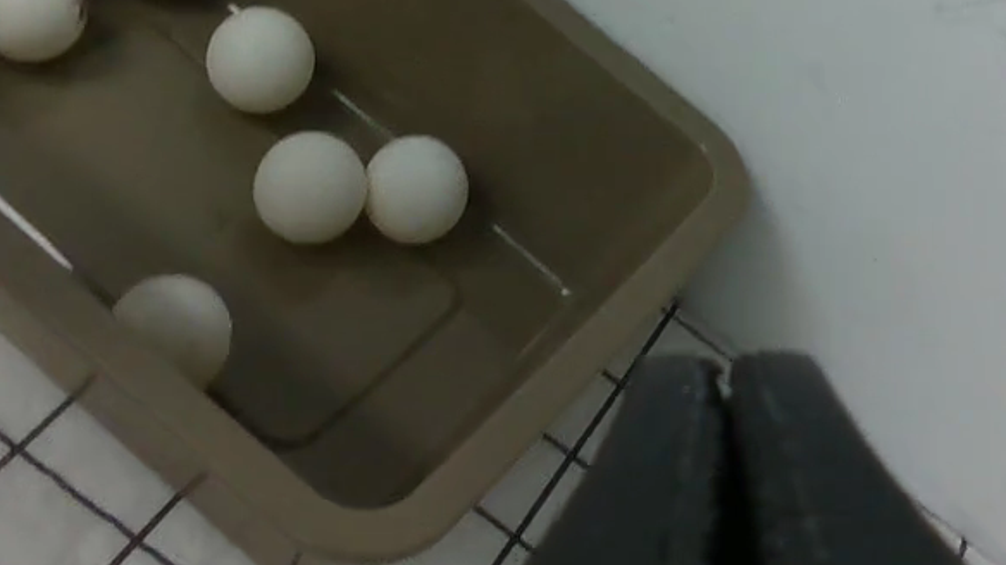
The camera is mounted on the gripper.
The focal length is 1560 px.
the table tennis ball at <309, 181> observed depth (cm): 56.3
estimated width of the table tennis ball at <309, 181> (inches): 1.6
